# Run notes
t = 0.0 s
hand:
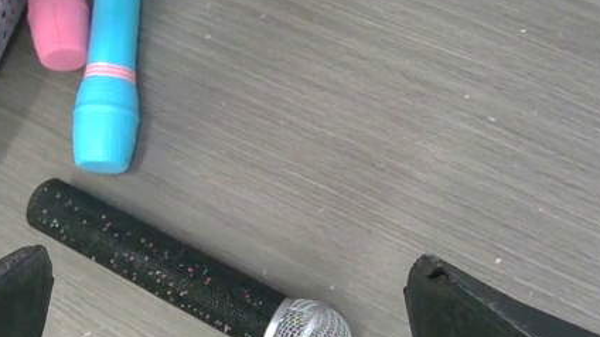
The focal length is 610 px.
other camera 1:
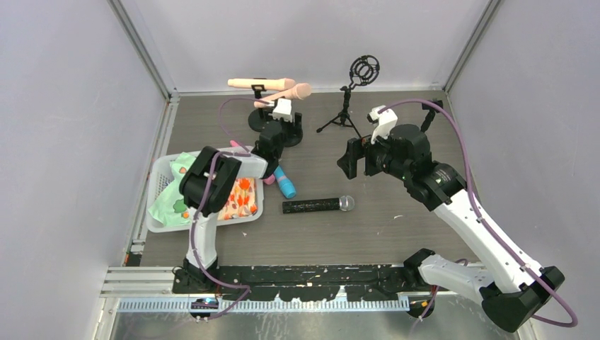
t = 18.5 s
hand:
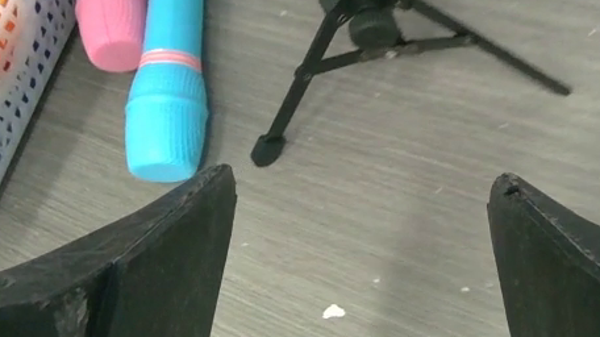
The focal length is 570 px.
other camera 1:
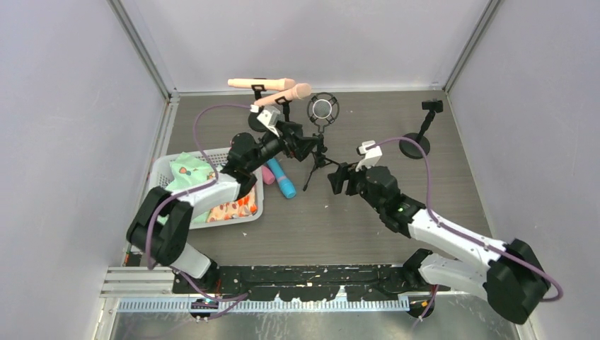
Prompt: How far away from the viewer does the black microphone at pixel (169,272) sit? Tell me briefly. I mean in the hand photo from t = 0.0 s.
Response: The depth is 38.4 centimetres.

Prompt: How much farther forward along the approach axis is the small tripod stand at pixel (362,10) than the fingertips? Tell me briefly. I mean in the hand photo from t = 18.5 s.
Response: Roughly 12.1 centimetres ahead of the tips.

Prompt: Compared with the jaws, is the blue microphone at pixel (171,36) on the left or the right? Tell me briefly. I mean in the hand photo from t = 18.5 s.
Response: Left, that's it.

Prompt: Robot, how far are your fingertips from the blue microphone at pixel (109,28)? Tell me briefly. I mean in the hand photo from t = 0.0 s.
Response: Distance is 31.8 centimetres.

